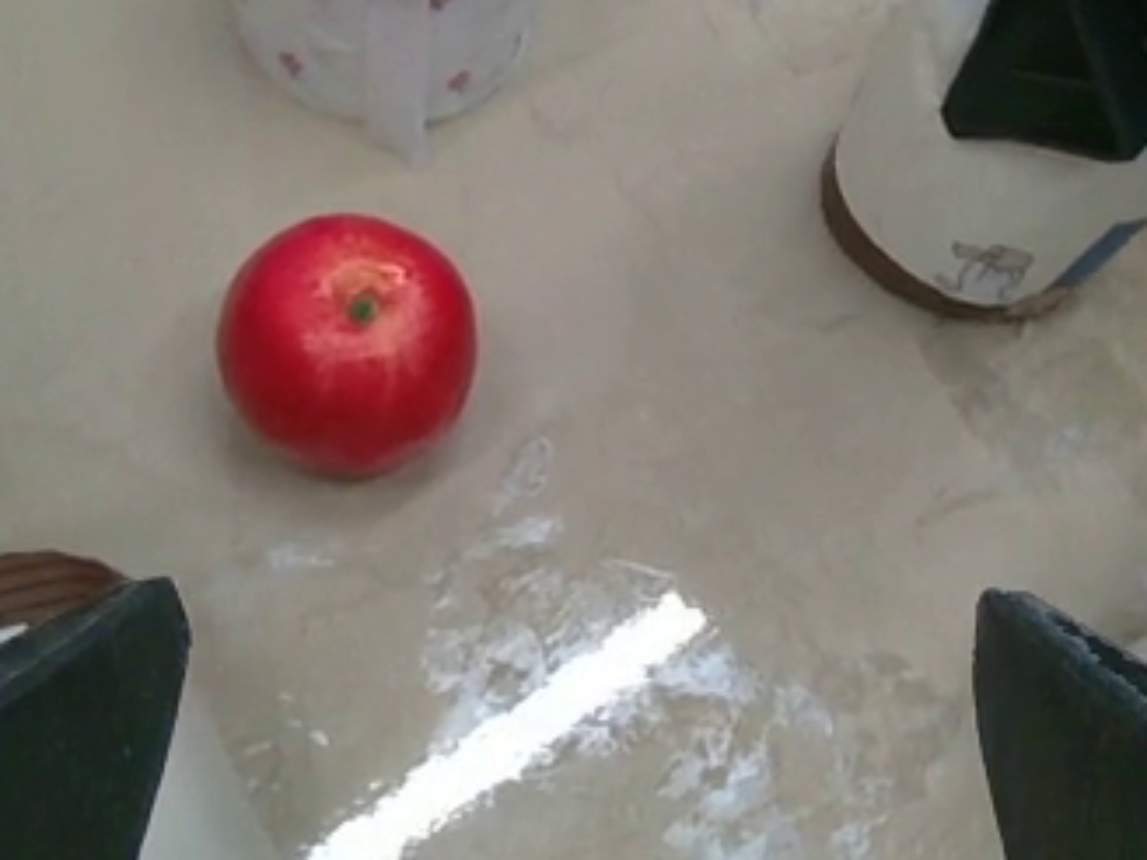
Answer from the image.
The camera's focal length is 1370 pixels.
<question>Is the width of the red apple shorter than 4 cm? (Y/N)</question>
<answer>N.</answer>
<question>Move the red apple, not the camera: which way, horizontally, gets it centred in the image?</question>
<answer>Right.</answer>
